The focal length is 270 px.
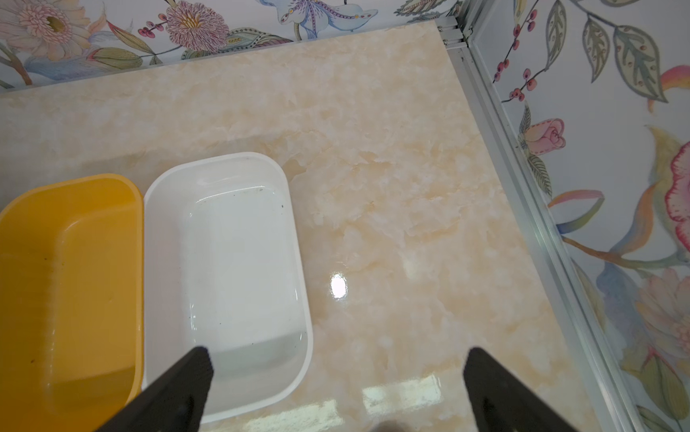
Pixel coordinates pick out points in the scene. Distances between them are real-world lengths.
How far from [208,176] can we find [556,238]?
1.664 feet

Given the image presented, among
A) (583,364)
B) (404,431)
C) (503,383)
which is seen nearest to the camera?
(503,383)

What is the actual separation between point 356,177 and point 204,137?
0.232 m

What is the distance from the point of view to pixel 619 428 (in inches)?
13.12

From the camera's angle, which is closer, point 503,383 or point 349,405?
point 503,383

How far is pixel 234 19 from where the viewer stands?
416mm

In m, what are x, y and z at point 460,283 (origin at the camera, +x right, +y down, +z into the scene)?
(0.146, 0.079, 0.343)

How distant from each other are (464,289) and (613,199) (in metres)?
0.207

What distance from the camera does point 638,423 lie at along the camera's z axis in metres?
0.346

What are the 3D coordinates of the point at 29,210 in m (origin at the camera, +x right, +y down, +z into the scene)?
(-0.362, -0.006, 0.295)

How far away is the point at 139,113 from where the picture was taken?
15.61 inches

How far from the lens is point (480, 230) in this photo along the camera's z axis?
14.34 inches

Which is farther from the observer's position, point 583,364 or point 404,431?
point 583,364

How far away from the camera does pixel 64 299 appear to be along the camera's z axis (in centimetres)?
31.4

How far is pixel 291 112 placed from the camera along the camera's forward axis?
407 millimetres

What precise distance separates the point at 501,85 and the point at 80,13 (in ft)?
2.156

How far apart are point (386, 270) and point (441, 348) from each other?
4.16 inches

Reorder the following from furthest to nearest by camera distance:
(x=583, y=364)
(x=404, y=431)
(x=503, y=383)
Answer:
(x=583, y=364) → (x=404, y=431) → (x=503, y=383)

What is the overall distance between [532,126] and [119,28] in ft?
2.128

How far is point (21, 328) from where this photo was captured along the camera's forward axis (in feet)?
0.926

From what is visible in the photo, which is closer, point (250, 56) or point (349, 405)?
point (349, 405)

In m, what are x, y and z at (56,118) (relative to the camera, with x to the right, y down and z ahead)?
(-0.436, -0.136, 0.389)

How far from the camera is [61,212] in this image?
320 millimetres
